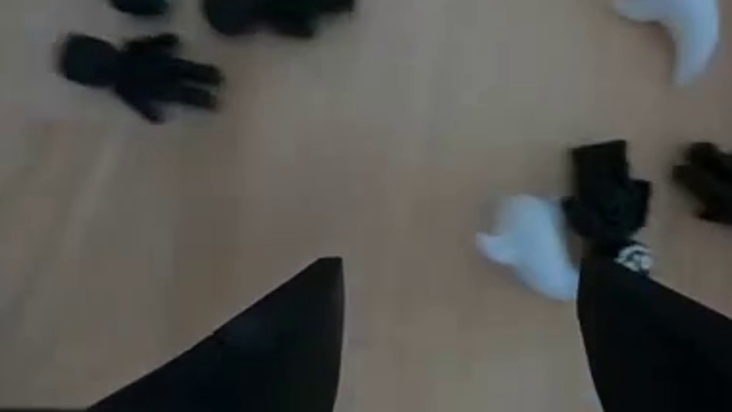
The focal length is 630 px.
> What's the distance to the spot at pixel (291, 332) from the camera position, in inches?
~3.0 in
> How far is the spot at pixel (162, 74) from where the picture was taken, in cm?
~14.1 cm
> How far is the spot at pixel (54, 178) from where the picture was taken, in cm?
~15.1 cm
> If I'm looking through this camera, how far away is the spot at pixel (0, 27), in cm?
~14.9 cm
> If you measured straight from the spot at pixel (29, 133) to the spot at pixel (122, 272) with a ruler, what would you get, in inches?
~1.5 in
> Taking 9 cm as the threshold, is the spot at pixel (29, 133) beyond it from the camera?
yes
